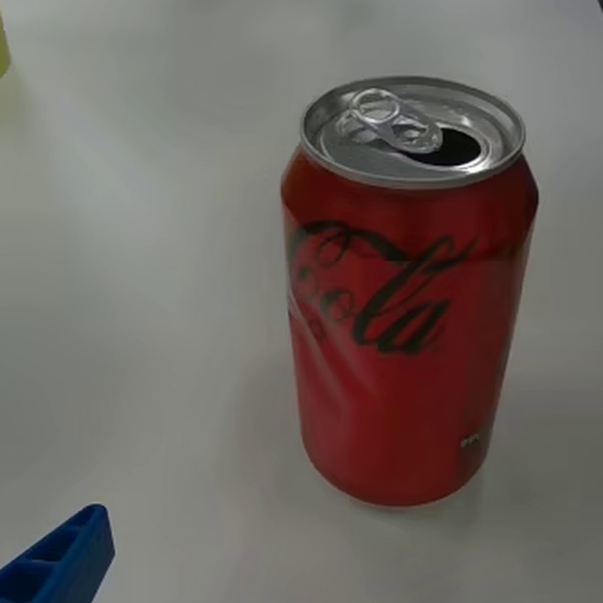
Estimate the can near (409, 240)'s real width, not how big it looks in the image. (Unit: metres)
0.062 m.
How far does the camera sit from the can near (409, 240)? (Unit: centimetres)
15.9 cm.
